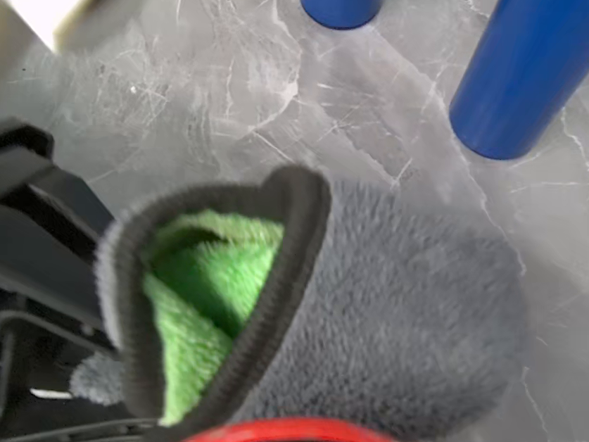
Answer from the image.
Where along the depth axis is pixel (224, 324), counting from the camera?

Pixel (224, 324) sits about 102 mm away.

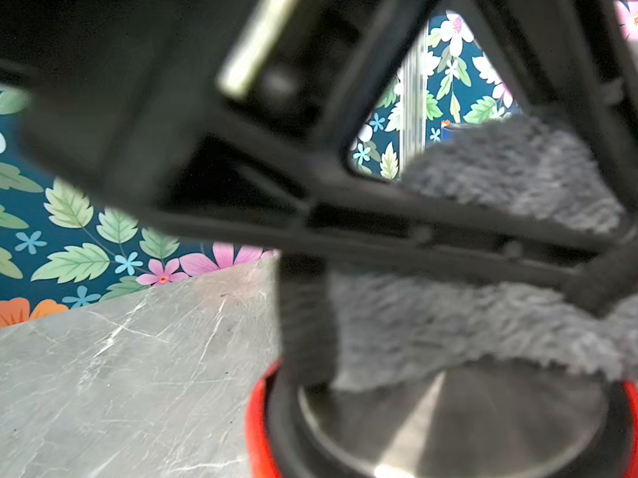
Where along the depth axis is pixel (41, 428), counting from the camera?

Pixel (41, 428) sits about 397 mm away.

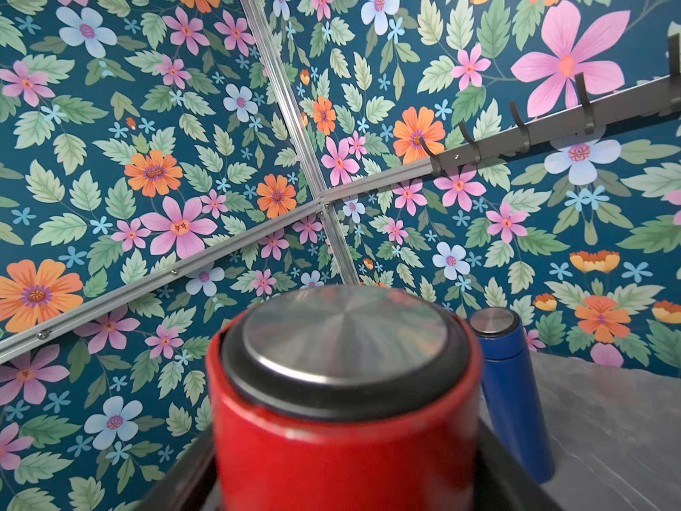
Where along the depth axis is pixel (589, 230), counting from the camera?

Pixel (589, 230) sits about 459 mm away.

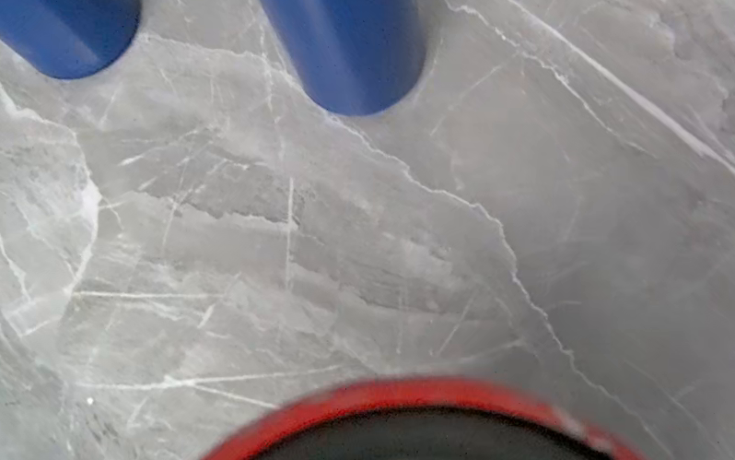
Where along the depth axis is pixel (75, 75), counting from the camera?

Pixel (75, 75) sits about 304 mm away.

